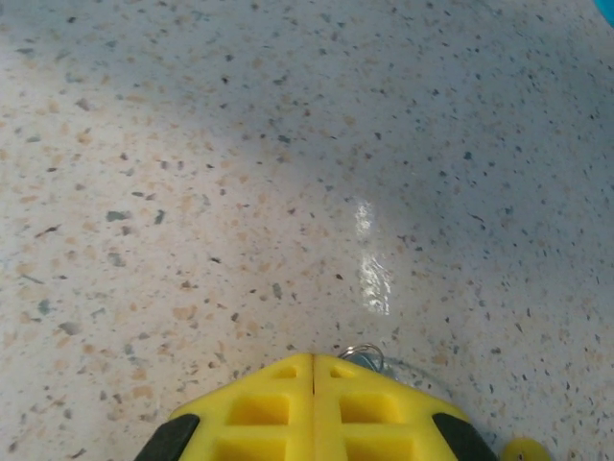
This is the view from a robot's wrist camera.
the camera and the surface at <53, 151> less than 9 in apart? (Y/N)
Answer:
Y
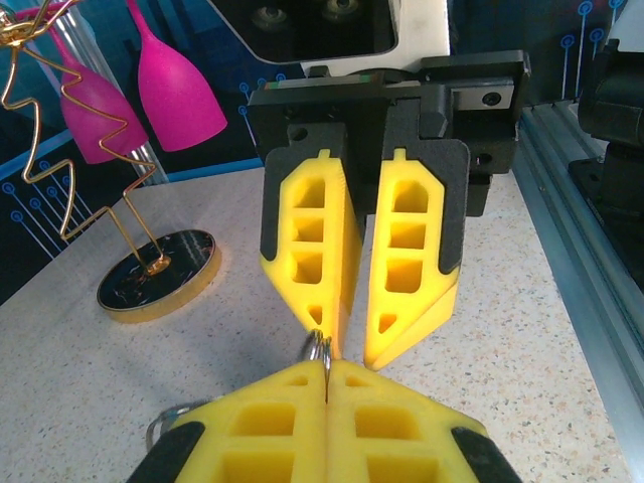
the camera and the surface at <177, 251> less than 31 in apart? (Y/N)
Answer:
Y
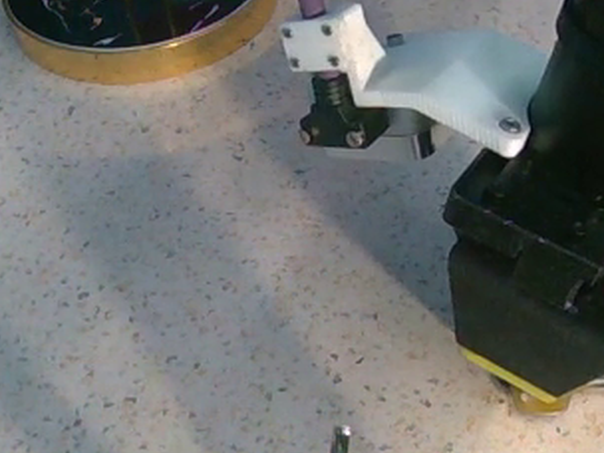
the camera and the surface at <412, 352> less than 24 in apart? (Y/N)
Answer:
Y
